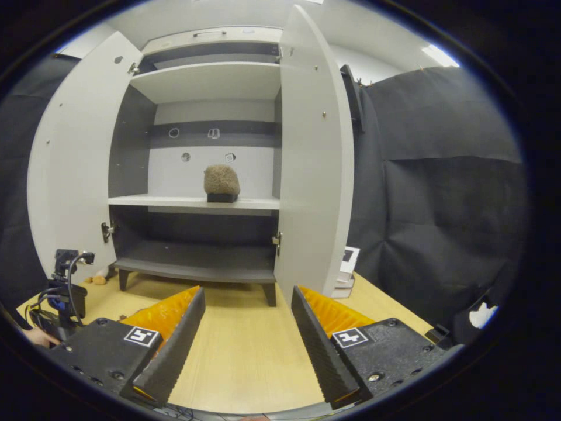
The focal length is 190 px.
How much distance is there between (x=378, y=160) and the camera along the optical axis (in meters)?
1.00

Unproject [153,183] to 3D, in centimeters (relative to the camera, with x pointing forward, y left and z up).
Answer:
(58.8, 47.9, 12.1)

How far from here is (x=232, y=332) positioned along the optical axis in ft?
1.05

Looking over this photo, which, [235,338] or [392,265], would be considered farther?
[392,265]

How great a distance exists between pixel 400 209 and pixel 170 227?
115.8 centimetres

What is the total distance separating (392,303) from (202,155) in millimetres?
869

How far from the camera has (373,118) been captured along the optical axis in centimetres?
98.4

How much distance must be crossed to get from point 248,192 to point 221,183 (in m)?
0.32

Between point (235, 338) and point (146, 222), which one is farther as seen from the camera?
point (146, 222)

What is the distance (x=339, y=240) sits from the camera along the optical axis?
7.65 inches

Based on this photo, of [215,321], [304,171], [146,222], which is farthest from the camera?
[146,222]

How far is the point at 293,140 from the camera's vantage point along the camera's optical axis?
1.032ft

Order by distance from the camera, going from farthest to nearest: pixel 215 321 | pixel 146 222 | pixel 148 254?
pixel 146 222
pixel 148 254
pixel 215 321

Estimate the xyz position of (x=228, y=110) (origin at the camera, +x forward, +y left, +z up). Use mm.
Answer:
(601, 181, 436)

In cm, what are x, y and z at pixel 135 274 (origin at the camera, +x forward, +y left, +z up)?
(47.1, 49.3, -25.8)

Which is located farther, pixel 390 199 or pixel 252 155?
pixel 390 199

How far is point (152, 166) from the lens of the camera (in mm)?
575

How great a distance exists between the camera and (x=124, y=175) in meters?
0.41

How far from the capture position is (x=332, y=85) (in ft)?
0.55

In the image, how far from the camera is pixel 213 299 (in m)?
0.44

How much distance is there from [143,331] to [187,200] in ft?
1.19

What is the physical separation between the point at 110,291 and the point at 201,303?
1.708 feet

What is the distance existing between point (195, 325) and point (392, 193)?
114.8 cm
